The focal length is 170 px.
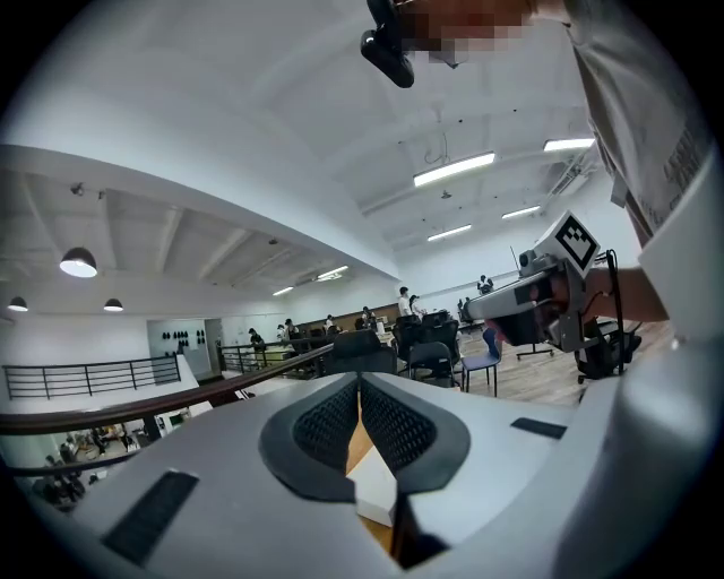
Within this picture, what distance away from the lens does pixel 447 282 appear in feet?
15.94

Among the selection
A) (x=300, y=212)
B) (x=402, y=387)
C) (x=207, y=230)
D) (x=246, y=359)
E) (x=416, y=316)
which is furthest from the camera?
(x=246, y=359)

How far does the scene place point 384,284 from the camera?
541.0cm

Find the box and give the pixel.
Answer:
[372, 499]

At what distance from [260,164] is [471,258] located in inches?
214.63

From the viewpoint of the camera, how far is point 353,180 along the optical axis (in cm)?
272.3

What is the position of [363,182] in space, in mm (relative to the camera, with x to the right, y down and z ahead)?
(65, -1954, 2816)

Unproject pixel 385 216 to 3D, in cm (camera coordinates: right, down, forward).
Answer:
(58.8, -171.6, 380.3)

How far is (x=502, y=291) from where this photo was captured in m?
0.15

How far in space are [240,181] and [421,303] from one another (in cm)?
513.8

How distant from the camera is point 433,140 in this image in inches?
80.56

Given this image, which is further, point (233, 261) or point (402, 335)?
point (233, 261)

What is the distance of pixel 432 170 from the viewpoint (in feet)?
5.99

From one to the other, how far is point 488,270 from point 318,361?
5.28 meters

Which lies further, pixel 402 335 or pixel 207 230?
pixel 207 230

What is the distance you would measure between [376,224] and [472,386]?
380.2 cm

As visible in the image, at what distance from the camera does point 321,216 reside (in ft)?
6.73

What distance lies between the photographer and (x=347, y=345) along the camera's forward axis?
1212 mm
